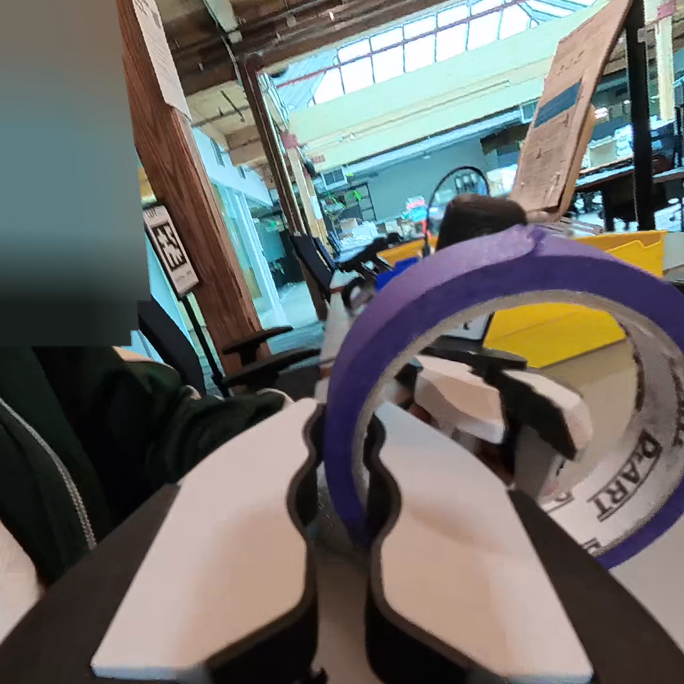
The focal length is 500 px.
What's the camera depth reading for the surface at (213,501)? approximately 8.8 cm
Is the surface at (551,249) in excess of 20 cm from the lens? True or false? false
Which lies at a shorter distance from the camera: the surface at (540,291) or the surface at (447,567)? the surface at (447,567)
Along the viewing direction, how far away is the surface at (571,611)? approximately 6.7 cm
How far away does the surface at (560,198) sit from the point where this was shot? approximately 118.9 cm
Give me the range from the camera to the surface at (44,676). approximately 5.7 cm
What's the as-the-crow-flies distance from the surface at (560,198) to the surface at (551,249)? approximately 120.7 cm
